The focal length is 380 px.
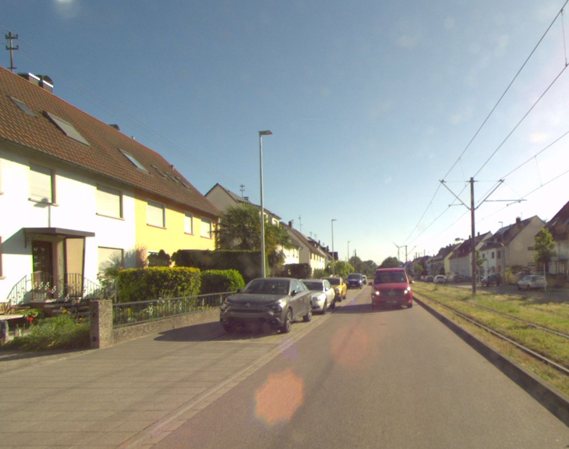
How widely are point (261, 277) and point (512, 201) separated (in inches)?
578

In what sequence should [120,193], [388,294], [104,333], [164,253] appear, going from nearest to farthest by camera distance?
[104,333]
[388,294]
[120,193]
[164,253]

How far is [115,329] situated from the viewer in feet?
33.2

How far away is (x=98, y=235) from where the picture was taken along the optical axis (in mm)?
18723

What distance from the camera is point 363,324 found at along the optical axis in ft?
40.6

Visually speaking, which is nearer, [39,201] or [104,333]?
[104,333]

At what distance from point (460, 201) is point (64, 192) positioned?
18333mm

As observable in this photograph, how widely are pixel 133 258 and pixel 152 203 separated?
344cm

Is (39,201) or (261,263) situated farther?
(261,263)

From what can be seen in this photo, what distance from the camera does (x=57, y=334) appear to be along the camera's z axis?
9717 millimetres

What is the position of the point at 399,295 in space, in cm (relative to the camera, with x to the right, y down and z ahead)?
(539, 327, 1666)

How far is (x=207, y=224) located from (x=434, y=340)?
22.0 m

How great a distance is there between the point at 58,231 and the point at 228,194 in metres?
26.8

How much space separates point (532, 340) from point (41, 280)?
16431mm

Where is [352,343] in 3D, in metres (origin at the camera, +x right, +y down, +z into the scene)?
(1.72, 2.94, 8.92)

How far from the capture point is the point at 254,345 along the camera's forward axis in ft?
30.9

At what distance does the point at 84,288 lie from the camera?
17567 millimetres

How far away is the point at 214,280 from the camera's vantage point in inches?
684

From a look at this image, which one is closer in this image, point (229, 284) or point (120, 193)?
point (229, 284)

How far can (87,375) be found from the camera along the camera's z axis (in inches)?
289

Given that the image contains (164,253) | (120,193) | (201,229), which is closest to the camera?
(120,193)

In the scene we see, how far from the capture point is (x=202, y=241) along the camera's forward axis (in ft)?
89.6

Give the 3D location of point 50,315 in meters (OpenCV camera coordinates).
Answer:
(-7.64, 3.30, 15.19)
